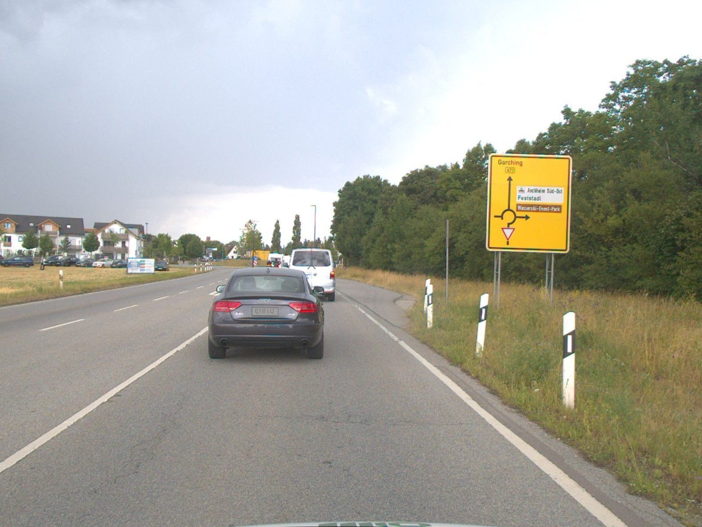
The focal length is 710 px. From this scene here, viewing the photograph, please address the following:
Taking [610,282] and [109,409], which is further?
[610,282]

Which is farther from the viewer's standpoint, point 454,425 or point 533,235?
point 533,235

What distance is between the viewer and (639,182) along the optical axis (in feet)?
87.1

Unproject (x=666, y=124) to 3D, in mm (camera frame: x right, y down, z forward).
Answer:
(13531, -5689, 30666)

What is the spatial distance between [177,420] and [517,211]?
57.0 ft

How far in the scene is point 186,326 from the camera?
16.3 meters

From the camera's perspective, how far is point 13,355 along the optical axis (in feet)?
37.0

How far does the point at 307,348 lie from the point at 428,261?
46.6m

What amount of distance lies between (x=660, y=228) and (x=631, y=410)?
20022 mm

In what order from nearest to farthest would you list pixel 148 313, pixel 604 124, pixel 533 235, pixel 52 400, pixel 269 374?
pixel 52 400, pixel 269 374, pixel 148 313, pixel 533 235, pixel 604 124

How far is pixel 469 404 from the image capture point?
25.8 feet

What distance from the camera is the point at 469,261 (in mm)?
48049

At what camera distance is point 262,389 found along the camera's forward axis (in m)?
8.56

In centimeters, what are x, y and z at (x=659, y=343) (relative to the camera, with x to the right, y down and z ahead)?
(560, 137, 1296)

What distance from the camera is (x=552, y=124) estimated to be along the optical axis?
59.8 meters

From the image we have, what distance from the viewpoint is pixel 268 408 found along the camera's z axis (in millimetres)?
7522

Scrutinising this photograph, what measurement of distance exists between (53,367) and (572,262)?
26.9 metres

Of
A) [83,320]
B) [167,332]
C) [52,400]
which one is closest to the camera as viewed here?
[52,400]

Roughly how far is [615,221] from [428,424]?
24366mm

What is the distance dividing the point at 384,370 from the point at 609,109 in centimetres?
4668

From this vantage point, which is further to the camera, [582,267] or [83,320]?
[582,267]

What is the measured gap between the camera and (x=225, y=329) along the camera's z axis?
33.6 ft

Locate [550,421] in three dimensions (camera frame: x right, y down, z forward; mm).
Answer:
(1964, 1485, 7019)
